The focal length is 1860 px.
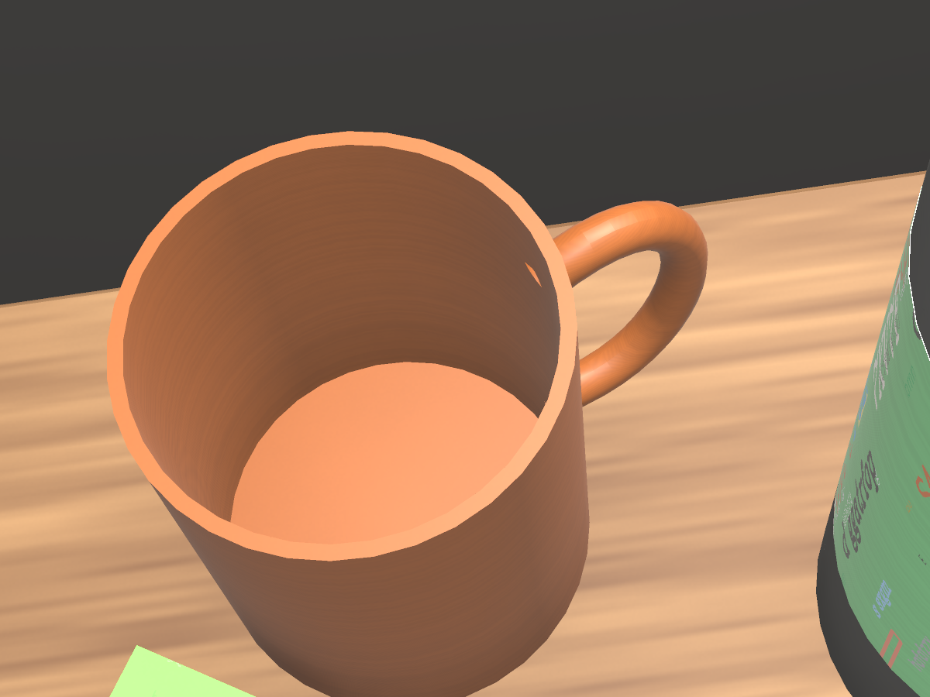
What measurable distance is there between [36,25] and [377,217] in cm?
37.5

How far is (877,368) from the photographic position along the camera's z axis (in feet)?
1.02

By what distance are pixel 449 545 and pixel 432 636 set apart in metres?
0.05

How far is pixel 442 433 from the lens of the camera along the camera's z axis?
435 mm

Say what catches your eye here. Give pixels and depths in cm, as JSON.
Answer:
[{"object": "mug", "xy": [381, 401], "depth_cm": 44.0}]

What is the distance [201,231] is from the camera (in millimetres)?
358

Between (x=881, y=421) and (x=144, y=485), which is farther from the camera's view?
(x=144, y=485)

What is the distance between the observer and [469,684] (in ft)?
1.33

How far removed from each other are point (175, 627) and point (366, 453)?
2.33 inches

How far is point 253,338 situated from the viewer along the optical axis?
0.40m

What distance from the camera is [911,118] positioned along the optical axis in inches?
33.51

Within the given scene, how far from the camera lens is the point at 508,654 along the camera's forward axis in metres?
0.40

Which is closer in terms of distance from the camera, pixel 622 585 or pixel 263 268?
pixel 263 268

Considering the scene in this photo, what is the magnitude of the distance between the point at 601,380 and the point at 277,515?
0.08 m

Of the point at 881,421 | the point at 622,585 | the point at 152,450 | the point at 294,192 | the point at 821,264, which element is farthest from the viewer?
the point at 821,264

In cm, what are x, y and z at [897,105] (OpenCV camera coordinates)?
(19.6, -11.0, 83.9)

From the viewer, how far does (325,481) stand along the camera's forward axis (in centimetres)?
43.3

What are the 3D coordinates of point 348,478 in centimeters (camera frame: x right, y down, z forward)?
(-2.7, 3.0, 43.2)
